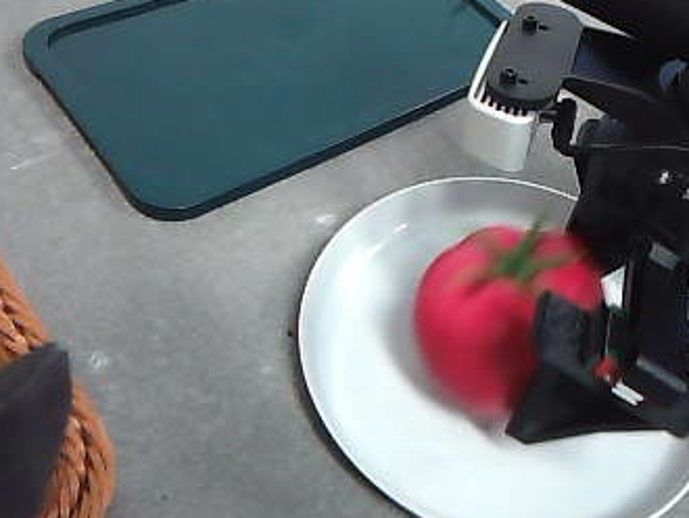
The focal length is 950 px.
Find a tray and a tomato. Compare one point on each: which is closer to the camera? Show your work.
Tray: pixel (216, 84), depth ≈ 53.0 cm
Tomato: pixel (481, 287), depth ≈ 39.0 cm
Depths: 39.0 < 53.0
Answer: tomato
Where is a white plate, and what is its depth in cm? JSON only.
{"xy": [568, 491], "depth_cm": 38.7}
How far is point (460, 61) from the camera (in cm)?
57.8
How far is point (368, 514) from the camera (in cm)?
37.3
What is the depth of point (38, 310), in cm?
41.5
